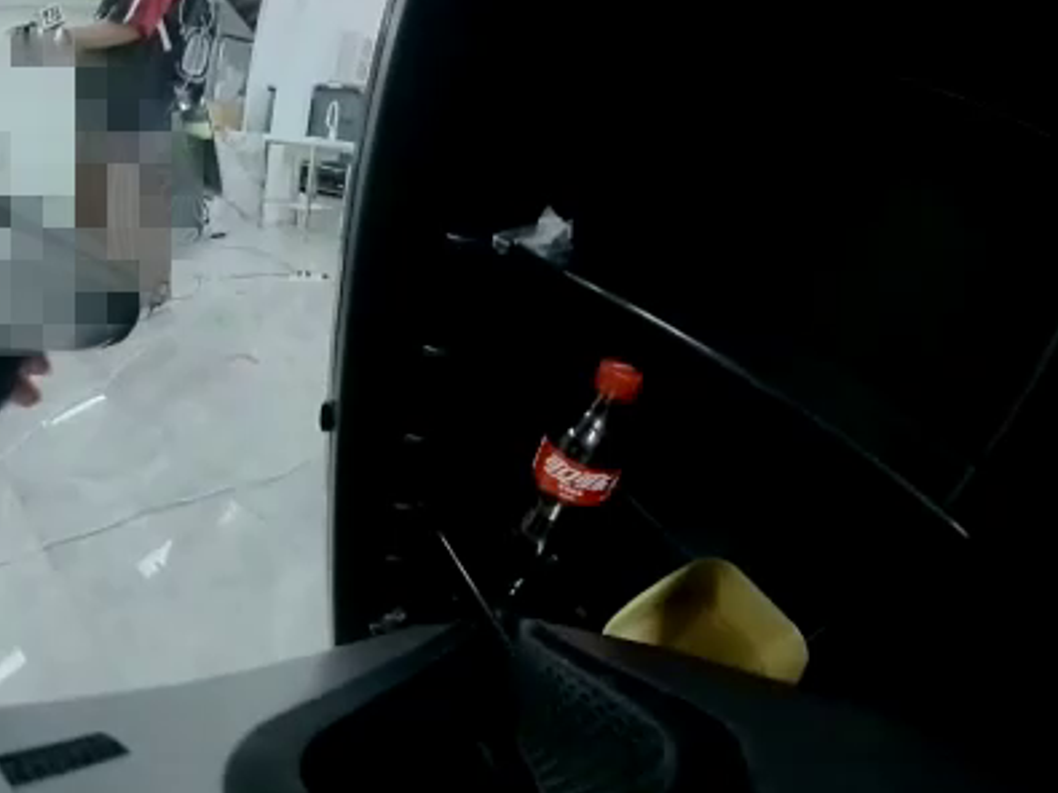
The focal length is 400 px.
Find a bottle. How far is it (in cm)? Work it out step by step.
Pixel: (574, 478)
Endpoints: (537, 481), (607, 498)
Apparent span = √((607 - 537)² + (498 - 481)²) = 72 px
Actual span ≈ 4.7 cm
Distance from the camera = focal length · actual span / apparent span = 400 · 4.7 / 72 = 26.1 cm
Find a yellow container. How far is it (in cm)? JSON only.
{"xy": [703, 612], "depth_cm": 28.2}
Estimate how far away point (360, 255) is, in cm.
19.1
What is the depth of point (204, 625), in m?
0.577
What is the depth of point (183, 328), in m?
1.410
